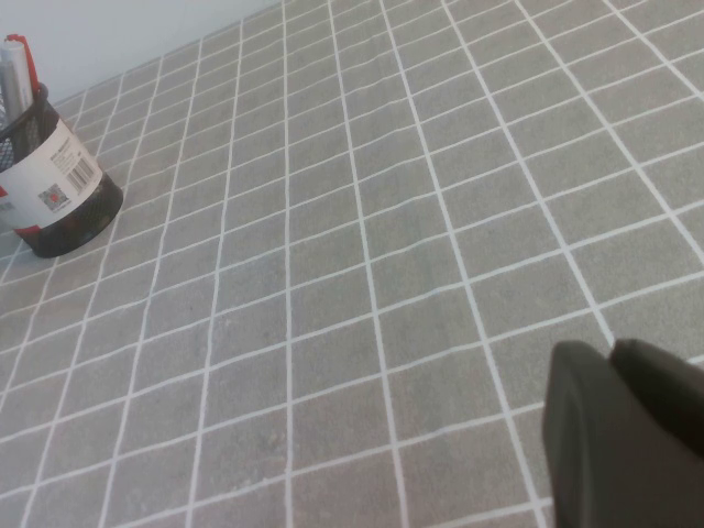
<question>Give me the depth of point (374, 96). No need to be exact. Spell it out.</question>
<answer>forty-nine centimetres</answer>
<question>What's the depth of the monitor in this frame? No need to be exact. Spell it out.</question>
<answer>not in view</answer>
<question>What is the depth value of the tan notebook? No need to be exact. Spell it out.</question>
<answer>tan notebook not visible</answer>
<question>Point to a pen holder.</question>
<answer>(55, 176)</answer>
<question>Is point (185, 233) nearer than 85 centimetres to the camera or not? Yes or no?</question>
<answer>yes</answer>
